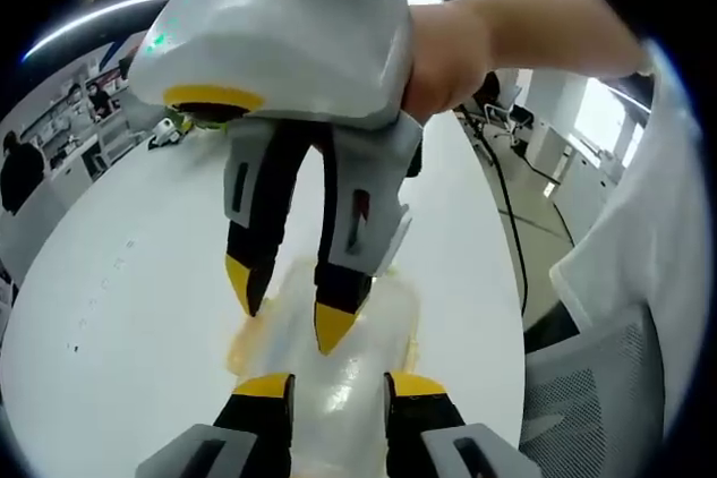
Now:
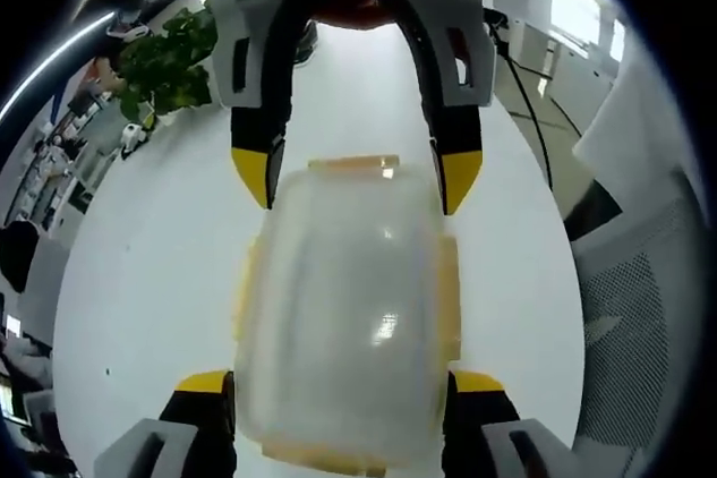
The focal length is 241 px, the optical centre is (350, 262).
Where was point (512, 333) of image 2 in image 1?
hidden
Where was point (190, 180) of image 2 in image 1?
[210, 207]
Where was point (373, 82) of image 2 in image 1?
hidden
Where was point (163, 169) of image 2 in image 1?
[186, 181]
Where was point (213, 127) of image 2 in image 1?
hidden
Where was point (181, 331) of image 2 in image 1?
[168, 344]
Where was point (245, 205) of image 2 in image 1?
hidden
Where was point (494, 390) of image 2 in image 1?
on the gripper
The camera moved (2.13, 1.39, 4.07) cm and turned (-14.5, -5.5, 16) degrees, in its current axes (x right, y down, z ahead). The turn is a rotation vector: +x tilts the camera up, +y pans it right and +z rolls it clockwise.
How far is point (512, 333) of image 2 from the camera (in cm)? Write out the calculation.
Same point in image 1: hidden, so can't triangulate
Estimated depth ~ 15.3 cm
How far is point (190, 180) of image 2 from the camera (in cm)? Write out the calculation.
Same point in image 1: (210, 207)
Lens distortion: too large to triangulate
Estimated depth ~ 29.6 cm
